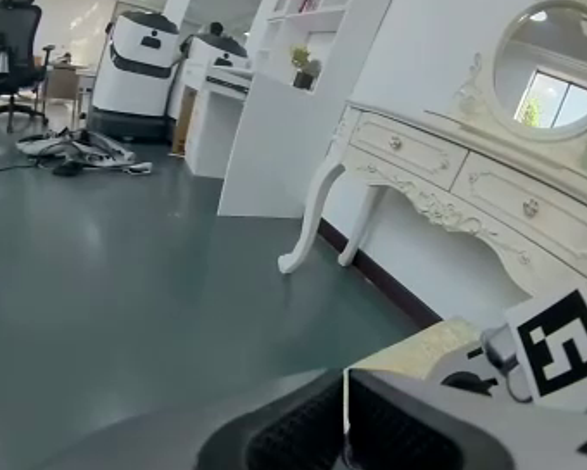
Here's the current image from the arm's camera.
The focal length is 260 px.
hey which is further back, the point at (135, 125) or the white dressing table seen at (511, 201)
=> the point at (135, 125)
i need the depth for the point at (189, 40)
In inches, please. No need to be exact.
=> 84in
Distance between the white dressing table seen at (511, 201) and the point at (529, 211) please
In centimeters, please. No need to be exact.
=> 5cm
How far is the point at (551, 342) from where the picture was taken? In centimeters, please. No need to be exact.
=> 11cm
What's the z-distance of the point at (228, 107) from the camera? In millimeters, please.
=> 1657mm
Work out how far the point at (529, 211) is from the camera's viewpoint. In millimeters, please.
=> 410mm
